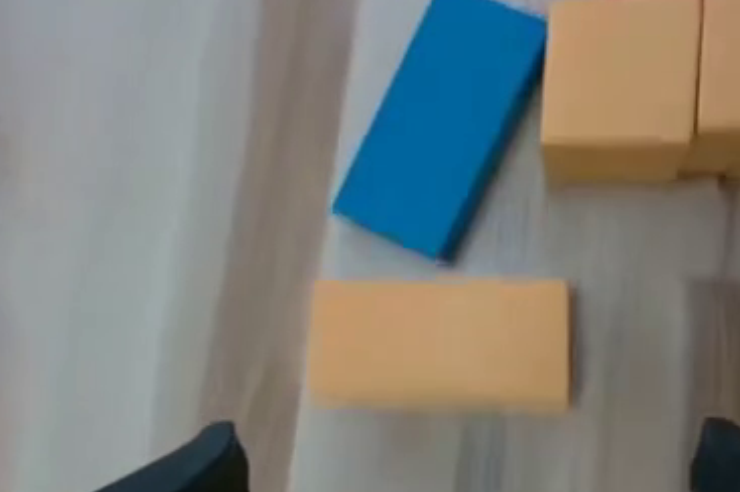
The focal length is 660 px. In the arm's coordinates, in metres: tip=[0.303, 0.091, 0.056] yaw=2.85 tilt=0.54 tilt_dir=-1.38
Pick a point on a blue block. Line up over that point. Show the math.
Blue block: pixel (442, 119)
Where the gripper would land: (506, 446)
Error right in the image ≈ -0.009 m
Error up in the image ≈ 0.072 m
Image right, in the arm's axes = (cos(yaw), sin(yaw)) = (cos(2.85), sin(2.85)) = (-0.958, 0.287)
Image up, in the arm's axes = (-sin(yaw), cos(yaw)) = (-0.287, -0.958)
Move = error right * image right + error up * image up = -0.009 * (-0.958, 0.287) + 0.072 * (-0.287, -0.958) = (-0.012, -0.072) m
Goal = tip + move = (0.303, 0.091) + (-0.012, -0.072) = (0.291, 0.019) m
Length of the move = sqrt((-0.012)^2 + (-0.072)^2) = 0.073 m
Already lined up (within 0.02 m)? 0.073 >= 0.02, so no
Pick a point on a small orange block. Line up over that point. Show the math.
Small orange block: pixel (442, 341)
Where the gripper would land: (506, 446)
Error right in the image ≈ -0.010 m
Error up in the image ≈ 0.023 m
Image right, in the arm's axes = (cos(yaw), sin(yaw)) = (cos(2.85), sin(2.85)) = (-0.958, 0.287)
Image up, in the arm's axes = (-sin(yaw), cos(yaw)) = (-0.287, -0.958)
Move = error right * image right + error up * image up = -0.010 * (-0.958, 0.287) + 0.023 * (-0.287, -0.958) = (0.003, -0.025) m
Goal = tip + move = (0.303, 0.091) + (0.003, -0.025) = (0.306, 0.066) m
Length of the move = sqrt(0.003^2 + (-0.025)^2) = 0.025 m
Already lined up (within 0.02 m)? 0.025 >= 0.02, so no
